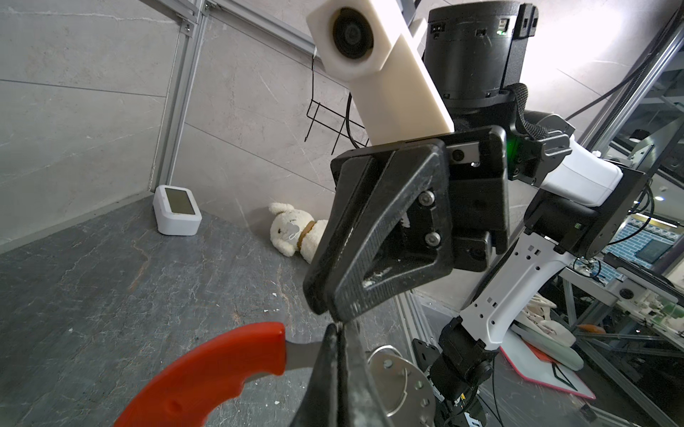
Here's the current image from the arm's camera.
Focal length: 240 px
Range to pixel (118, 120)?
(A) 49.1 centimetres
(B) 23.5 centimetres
A
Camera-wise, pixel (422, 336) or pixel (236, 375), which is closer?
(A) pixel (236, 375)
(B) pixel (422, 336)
A
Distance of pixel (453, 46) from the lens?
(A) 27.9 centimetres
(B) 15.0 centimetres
B
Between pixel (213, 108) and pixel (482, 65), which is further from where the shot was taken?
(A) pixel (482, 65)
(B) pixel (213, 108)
B
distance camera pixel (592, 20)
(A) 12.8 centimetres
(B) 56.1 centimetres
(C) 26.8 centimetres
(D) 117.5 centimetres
B
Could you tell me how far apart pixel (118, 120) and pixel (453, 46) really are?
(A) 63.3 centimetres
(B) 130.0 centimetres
A
